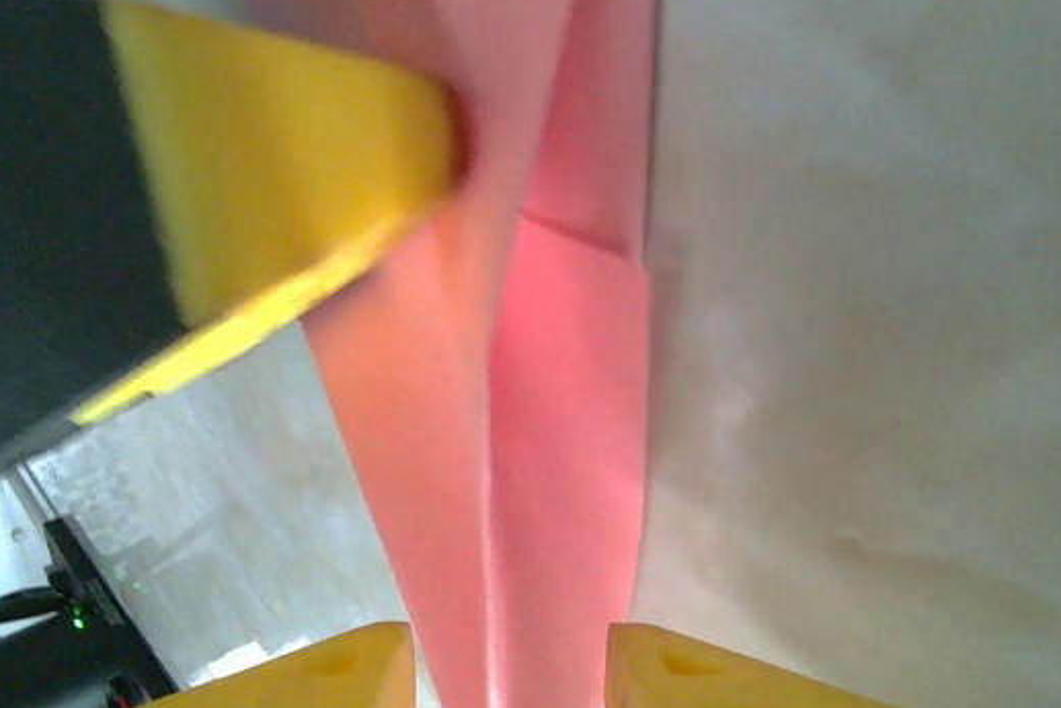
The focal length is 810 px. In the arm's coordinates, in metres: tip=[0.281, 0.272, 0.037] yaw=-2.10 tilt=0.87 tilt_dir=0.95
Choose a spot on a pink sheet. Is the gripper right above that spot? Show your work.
Pink sheet: at (487, 360)
Spot straight below the gripper: (654, 573)
Gap right in the image: about -0.031 m
Gap up in the image: about 0.023 m
Image right, in the arm's axes = (cos(yaw), sin(yaw)) = (cos(-2.10), sin(-2.10)) = (-0.505, -0.863)
Image up, in the arm's axes = (-sin(yaw), cos(yaw)) = (0.863, -0.505)
Move = gap right * image right + gap up * image up = -0.031 * (-0.505, -0.863) + 0.023 * (0.863, -0.505) = (0.036, 0.015) m
Goal = tip + move = (0.281, 0.272) + (0.036, 0.015) = (0.317, 0.287) m
Distance to move = sqrt(0.036^2 + 0.015^2) = 0.039 m
Lined up (within 0.02 m)? 0.039 >= 0.02, so no
